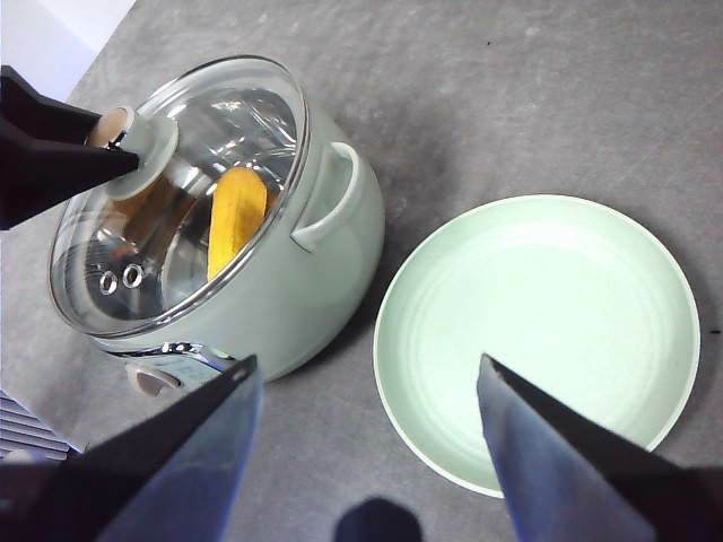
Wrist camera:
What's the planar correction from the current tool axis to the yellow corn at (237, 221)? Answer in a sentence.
Move 10.3 cm left and 3.7 cm down.
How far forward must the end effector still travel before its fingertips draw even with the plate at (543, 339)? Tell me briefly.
About 18.1 cm.
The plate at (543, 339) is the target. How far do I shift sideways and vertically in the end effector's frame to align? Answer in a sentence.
It's 11.5 cm right and 9.2 cm down.
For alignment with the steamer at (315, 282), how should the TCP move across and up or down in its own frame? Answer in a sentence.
You'd move 3.7 cm left and 6.2 cm down.
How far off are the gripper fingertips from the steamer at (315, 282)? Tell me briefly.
Roughly 21.9 cm.
